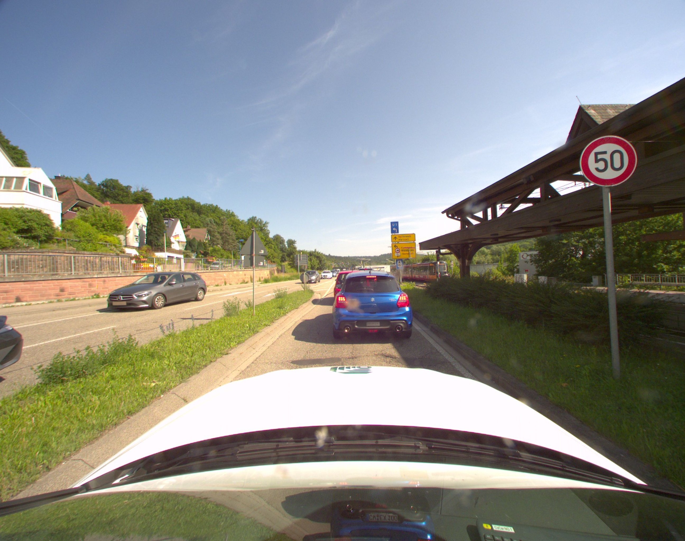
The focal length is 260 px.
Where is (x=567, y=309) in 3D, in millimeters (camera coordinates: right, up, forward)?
(4047, -734, 4720)

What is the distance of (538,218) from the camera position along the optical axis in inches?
246

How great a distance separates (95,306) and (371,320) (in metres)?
13.4

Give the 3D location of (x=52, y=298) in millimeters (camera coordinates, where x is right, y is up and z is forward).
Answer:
(-14267, -1390, 12406)

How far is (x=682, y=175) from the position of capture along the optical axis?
3.41m

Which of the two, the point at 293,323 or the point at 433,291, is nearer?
the point at 293,323

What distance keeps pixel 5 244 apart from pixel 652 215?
29511 mm

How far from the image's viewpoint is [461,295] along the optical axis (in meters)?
8.72

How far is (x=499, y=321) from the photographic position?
627 cm

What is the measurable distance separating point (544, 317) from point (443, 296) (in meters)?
5.48

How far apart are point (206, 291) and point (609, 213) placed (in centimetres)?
1629

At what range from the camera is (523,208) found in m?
6.71

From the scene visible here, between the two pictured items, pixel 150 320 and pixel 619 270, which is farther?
pixel 619 270

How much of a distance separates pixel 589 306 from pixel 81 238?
30.5 m

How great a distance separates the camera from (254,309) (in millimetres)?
7767

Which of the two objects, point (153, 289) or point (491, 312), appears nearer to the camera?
point (491, 312)

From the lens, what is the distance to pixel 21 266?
1604 cm

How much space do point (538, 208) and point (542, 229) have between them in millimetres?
2372

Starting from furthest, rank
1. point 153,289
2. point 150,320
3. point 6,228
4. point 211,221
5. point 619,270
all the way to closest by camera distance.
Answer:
point 211,221 > point 619,270 > point 6,228 > point 153,289 > point 150,320

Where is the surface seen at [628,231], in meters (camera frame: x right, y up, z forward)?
(23.25, 3.06, 21.20)

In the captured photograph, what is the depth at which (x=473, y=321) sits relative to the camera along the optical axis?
638cm

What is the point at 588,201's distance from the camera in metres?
5.05

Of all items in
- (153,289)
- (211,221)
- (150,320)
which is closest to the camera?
(150,320)
